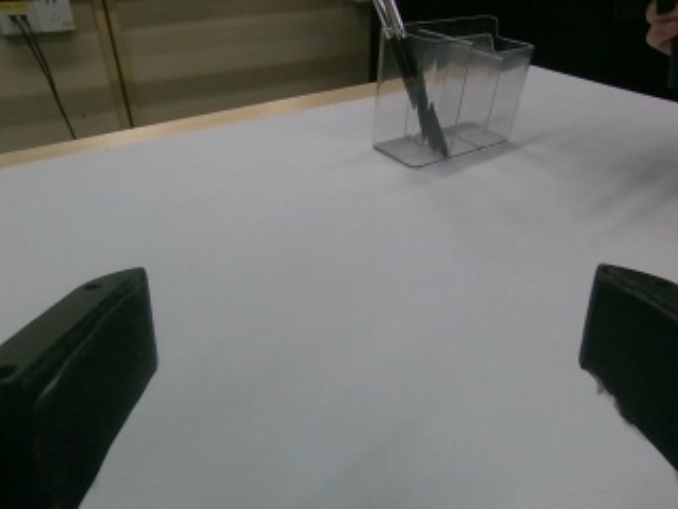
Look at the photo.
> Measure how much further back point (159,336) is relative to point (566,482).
Around 48 mm deeper.
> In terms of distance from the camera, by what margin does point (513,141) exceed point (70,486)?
Close to 379 mm.
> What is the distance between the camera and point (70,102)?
Roughly 1282 mm from the viewpoint.
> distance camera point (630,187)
It's 375 mm away.
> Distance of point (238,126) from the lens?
Around 443 mm.
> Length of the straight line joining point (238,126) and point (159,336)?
My estimate is 276 mm.
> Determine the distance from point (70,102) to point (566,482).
I'd say 1496 mm.
